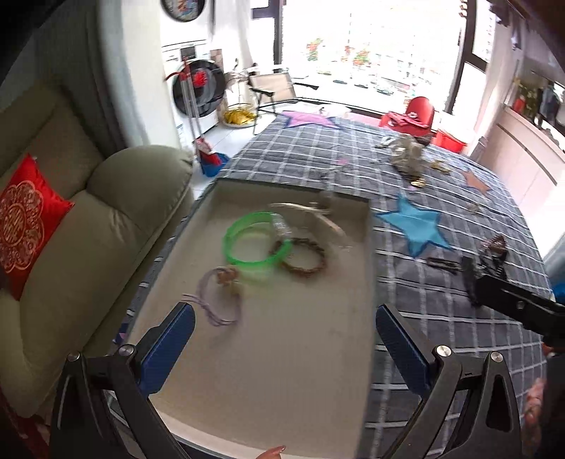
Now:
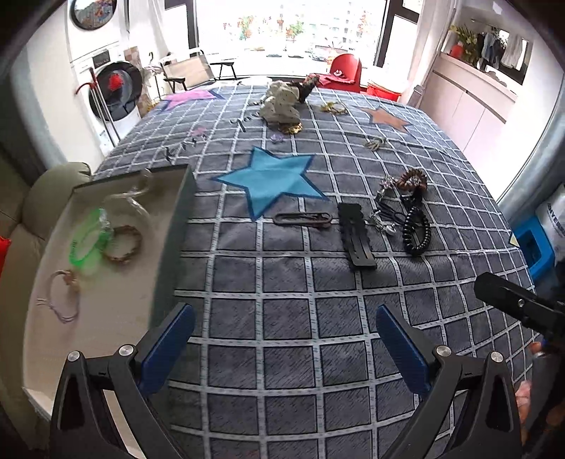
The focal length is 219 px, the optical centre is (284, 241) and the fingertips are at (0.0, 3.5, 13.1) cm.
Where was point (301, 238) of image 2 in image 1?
[443, 278]
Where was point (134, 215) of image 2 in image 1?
[308, 230]
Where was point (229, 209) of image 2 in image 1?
[395, 246]
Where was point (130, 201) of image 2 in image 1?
[321, 218]
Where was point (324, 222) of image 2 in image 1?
[455, 268]
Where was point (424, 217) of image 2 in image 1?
[505, 274]
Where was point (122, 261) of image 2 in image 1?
[307, 273]
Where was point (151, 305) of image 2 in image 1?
[374, 320]
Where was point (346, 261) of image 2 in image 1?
[468, 298]
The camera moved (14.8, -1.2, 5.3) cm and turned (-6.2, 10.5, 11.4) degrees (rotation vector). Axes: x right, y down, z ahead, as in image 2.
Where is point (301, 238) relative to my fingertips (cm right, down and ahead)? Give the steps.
Match in image 1: (443, 278)
Lens distortion: too large to triangulate
Depth by eye ≈ 20.5 cm
Right of the camera = (x − centre x) × depth ÷ focal length = (301 − 284) × 20.5 ÷ 219 = 1.6 cm
Down from the camera = (y − centre y) × depth ÷ focal length = (238 − 241) × 20.5 ÷ 219 = -0.3 cm
From the fingertips = (right, down, depth) − fingertips = (1.6, -0.3, 20.5) − (0.0, 3.5, 13.1) = (1.6, -3.8, 7.4) cm
Would closing now pinch that exact spot? no
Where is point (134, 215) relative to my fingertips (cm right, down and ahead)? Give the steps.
Match in image 1: (308, 230)
Lens distortion: too large to triangulate
Depth by eye ≈ 20.6 cm
Right of the camera ≈ -17.3 cm
Down from the camera ≈ -3.0 cm
From the fingertips = (right, down, depth) − fingertips = (-17.3, -3.0, 20.6) − (0.0, 3.5, 13.1) = (-17.3, -6.5, 7.5) cm
Would closing now pinch that exact spot? no
